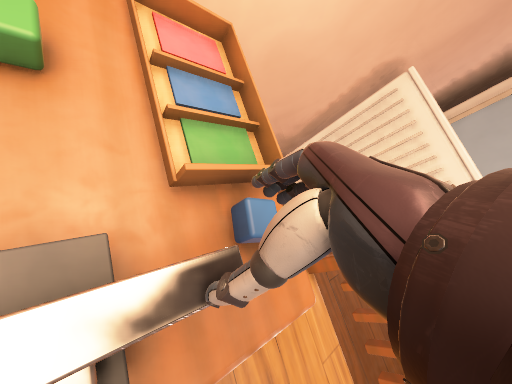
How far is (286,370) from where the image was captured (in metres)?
0.548

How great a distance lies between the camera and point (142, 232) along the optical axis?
203mm

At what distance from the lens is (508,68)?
1448 mm

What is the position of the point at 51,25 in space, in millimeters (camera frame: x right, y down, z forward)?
(-220, -179, 226)

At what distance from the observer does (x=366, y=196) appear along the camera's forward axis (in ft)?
0.201

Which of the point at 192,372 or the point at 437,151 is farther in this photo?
the point at 437,151

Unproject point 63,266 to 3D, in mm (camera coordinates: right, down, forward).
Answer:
(-114, 44, 125)

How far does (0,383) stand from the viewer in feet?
0.236

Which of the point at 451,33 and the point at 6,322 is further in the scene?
the point at 451,33

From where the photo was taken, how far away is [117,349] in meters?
0.093

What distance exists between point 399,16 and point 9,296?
1122 mm

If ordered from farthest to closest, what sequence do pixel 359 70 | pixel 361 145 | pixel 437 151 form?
pixel 361 145
pixel 359 70
pixel 437 151

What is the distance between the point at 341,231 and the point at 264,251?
0.035 meters

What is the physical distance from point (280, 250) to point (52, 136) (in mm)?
231

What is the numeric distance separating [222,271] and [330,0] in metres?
0.807

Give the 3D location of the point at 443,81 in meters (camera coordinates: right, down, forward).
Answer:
(1.185, -0.698, 1.324)

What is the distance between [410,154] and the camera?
940mm

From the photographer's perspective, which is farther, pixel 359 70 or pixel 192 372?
pixel 359 70

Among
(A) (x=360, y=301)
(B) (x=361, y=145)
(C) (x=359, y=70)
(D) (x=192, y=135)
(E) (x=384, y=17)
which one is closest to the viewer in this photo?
(D) (x=192, y=135)

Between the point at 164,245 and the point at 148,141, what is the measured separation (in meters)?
0.121

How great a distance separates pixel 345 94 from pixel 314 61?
382 mm

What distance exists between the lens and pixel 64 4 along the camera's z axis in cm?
24.4

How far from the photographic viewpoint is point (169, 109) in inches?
9.73
